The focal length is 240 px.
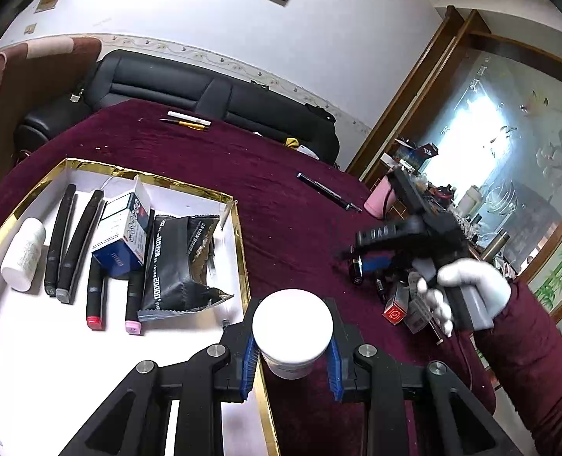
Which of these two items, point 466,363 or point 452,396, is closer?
point 452,396

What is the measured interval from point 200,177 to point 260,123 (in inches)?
47.94

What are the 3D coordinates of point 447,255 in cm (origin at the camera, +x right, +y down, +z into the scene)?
(19.1, 2.9, 22.6)

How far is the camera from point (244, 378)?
67 mm

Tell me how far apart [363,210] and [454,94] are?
1447mm

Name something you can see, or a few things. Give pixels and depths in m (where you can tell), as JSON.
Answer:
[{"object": "long pen", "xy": [327, 191], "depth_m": 0.569}, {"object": "white bottle", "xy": [21, 255]}, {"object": "black pouch", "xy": [179, 266], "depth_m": 0.172}, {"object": "white jar", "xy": [292, 328], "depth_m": 0.090}, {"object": "tray", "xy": [246, 266]}, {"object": "blue box", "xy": [123, 233], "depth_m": 0.159}]

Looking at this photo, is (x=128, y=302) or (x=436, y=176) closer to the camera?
(x=128, y=302)

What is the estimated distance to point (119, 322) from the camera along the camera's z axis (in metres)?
0.14

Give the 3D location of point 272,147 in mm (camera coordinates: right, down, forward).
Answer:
(-25, -236, 673)

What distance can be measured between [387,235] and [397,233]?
12 mm

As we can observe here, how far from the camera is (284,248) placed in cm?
32.6

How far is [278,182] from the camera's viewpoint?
493 millimetres

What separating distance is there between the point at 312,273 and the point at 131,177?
0.26m

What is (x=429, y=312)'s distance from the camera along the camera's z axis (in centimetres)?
29.5

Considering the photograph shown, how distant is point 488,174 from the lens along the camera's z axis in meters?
0.91

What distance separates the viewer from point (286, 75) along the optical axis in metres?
1.46

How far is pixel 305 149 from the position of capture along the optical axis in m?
1.40

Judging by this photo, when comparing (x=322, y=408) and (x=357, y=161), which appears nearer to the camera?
(x=322, y=408)
